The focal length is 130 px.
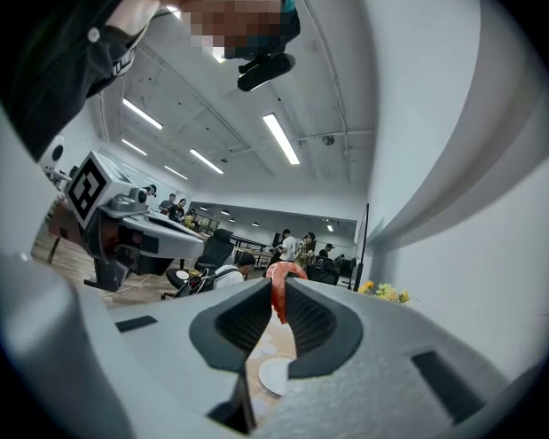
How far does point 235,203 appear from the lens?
4859 mm

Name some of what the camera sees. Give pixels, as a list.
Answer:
- white plate (275,377)
- shrimp (278,292)

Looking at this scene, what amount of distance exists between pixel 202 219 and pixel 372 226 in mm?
6107

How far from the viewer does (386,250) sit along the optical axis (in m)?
1.255

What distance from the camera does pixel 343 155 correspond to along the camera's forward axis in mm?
2357

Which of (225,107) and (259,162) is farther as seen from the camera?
(259,162)

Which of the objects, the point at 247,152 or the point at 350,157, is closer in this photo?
the point at 350,157

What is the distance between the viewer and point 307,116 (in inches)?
72.37

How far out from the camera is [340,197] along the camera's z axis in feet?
10.037

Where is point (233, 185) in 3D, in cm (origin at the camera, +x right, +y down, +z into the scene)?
(-167.5, -137.4, 526.7)

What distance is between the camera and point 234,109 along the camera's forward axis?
7.188 ft

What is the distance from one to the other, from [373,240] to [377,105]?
165.8 cm

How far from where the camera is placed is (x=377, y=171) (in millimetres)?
1453

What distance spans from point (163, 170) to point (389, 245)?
26.267 feet

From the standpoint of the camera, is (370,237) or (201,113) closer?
(370,237)

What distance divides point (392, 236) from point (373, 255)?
36.55 inches

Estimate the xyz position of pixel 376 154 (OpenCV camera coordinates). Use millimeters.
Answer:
(1400, -881, 1452)

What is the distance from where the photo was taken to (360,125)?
1.512 metres
